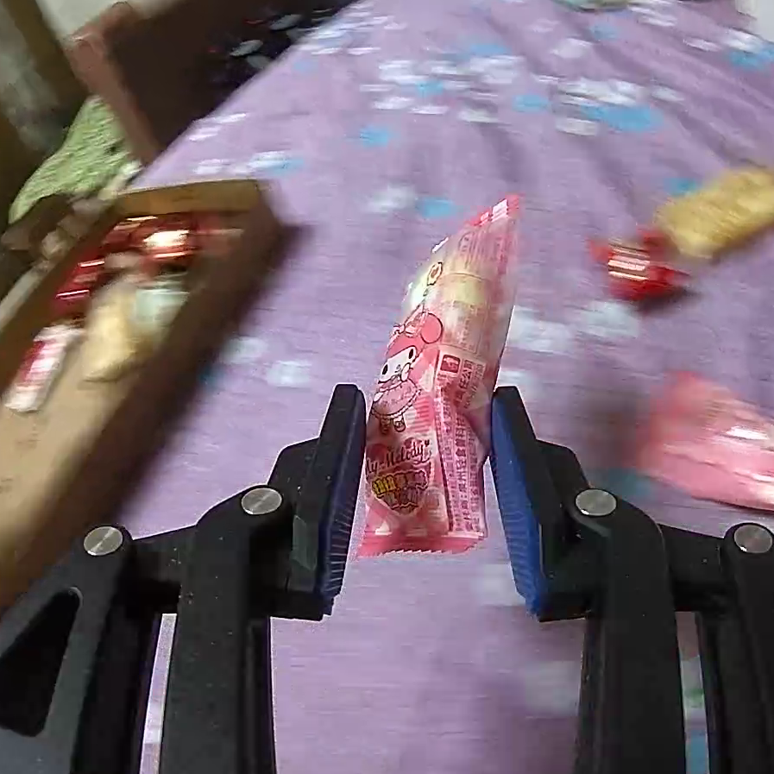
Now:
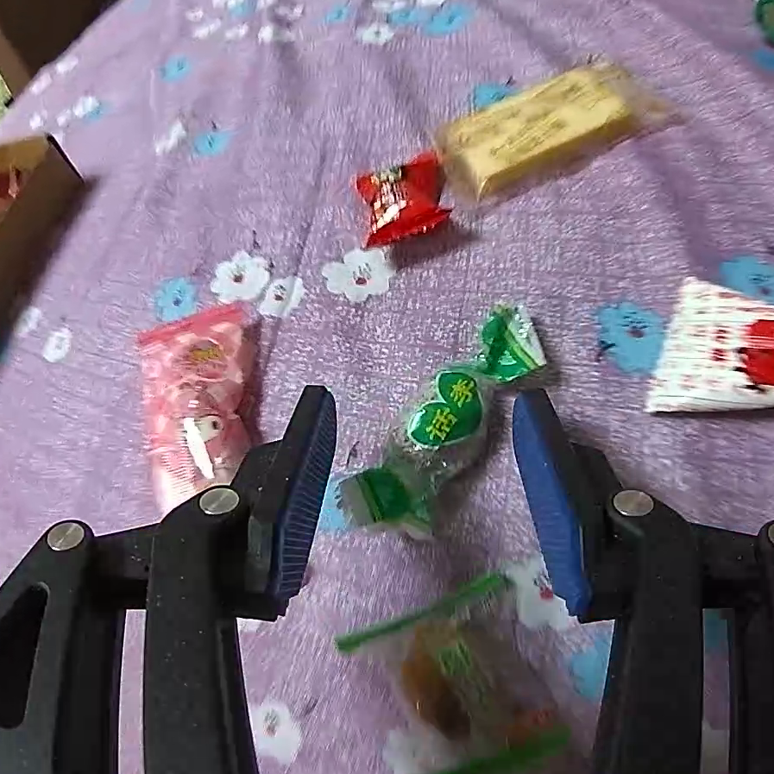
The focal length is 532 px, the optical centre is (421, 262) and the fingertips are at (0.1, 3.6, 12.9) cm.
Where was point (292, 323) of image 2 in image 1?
[558, 356]
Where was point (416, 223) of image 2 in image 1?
[658, 282]
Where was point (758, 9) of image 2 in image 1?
out of view
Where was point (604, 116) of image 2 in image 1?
out of view
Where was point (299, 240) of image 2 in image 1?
[551, 293]
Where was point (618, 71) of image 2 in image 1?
out of view
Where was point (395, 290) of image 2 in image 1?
[641, 332]
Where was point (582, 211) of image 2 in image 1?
[766, 275]
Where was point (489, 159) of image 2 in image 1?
[701, 237]
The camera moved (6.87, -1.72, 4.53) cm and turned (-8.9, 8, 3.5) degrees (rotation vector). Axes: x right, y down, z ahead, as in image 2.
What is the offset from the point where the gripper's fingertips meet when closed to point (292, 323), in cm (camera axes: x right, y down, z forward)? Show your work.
In image 1: (558, 356)
Lens distortion: small
With the camera's turn undone = (558, 356) rotated by (8.9, -8, -3.5) degrees = (482, 265)
Disparity in x = 482 - 292 = 190 px
Pixels from centre = 482 - 421 = 61 px
Depth = (focal length * move right - pixels from centre * move ahead) / disparity = (532 * 6.87 - 61 * 4.53) / 190 = (3654.84 - 276.33) / 190 = 3378.51 / 190 = 17.8 cm
Right of the camera = (x - centre x) * depth / focal length = (292 - 421) * 17.8 / 532 = -4.3 cm
Down from the camera = (y - centre y) * depth / focal length = (323 - 262) * 17.8 / 532 = 2.0 cm
From the fingertips = (right, down, depth) - fingertips = (-4.3, 2.0, 17.8) - (0.1, 3.6, 12.9) = (-4.4, -1.6, 4.9) cm
Would closing now pinch that exact spot? no
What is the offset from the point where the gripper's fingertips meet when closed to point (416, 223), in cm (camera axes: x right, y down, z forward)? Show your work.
In image 1: (658, 282)
Lens distortion: too large to triangulate
Depth by eye ≈ 17.0 cm
Right of the camera = (x - centre x) * depth / focal length = (416 - 421) * 17.0 / 532 = -0.2 cm
Down from the camera = (y - centre y) * depth / focal length = (223 - 262) * 17.0 / 532 = -1.2 cm
From the fingertips = (right, down, depth) - fingertips = (-0.2, -1.2, 17.0) - (0.1, 3.6, 12.9) = (-0.3, -4.8, 4.1) cm
Would closing now pinch that exact spot? no
